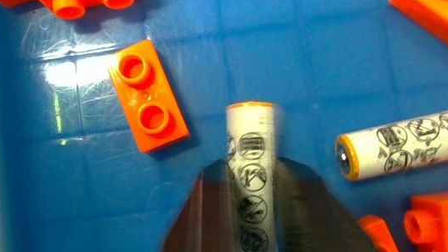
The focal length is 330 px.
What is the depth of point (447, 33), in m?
0.104
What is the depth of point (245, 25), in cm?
11.0
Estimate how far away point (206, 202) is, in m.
0.079
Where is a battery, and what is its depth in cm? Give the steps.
Position in the image: (441, 137)
Endpoints: (402, 121), (413, 168)
Size in pixels = √((413 - 402)² + (168 - 121)²) = 48 px
Physical size ≈ 1.5 cm
Distance from the camera = focal length · physical size / size in pixels = 330 · 1.5 / 48 = 10.3 cm
